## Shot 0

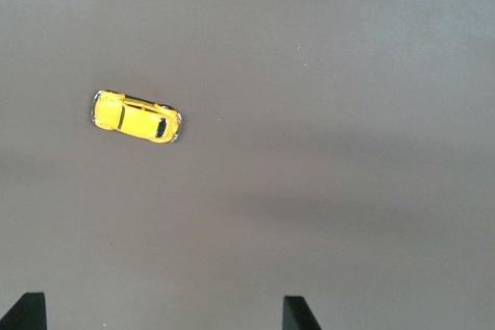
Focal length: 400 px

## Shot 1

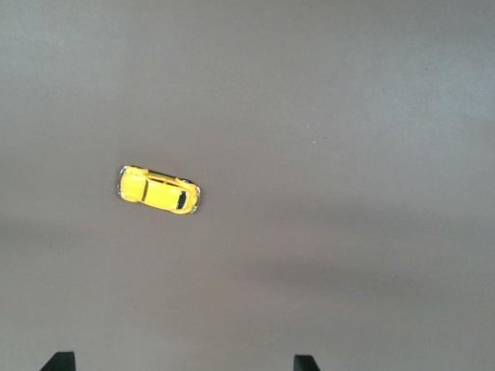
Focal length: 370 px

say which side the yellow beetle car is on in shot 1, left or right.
left
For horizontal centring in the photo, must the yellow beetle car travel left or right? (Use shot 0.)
right
